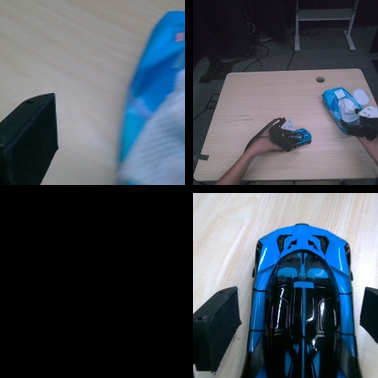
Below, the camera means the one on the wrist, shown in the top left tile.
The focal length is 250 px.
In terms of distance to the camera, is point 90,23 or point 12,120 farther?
point 90,23

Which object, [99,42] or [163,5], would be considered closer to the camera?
[99,42]

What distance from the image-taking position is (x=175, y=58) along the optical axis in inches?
8.08

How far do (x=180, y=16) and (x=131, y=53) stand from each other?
0.080 meters

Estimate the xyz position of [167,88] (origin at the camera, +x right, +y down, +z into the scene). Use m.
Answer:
(0.057, -0.003, 0.187)

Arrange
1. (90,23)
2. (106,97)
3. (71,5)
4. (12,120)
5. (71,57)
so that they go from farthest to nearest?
(71,5) > (90,23) > (71,57) > (106,97) > (12,120)

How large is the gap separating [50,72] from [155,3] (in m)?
0.217

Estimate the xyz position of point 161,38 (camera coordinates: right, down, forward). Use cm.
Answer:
(6.3, -4.9, 22.5)

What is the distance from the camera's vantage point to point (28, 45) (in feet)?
1.012

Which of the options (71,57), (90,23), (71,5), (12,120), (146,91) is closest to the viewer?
(12,120)

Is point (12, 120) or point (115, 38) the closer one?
point (12, 120)

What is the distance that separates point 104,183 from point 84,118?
65 millimetres

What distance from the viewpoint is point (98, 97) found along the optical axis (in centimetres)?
25.8

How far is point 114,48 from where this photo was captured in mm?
310

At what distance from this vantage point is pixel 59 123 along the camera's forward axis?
23.6 centimetres

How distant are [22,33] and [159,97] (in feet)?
0.686

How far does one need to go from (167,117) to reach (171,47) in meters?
0.087

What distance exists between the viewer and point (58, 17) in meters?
0.349

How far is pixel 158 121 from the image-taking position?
15.4cm

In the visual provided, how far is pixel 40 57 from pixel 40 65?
14 mm

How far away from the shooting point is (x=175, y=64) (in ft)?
0.659

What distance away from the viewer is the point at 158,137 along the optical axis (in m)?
0.149

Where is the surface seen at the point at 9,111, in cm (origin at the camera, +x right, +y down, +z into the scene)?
(-7.5, 1.7, 24.4)
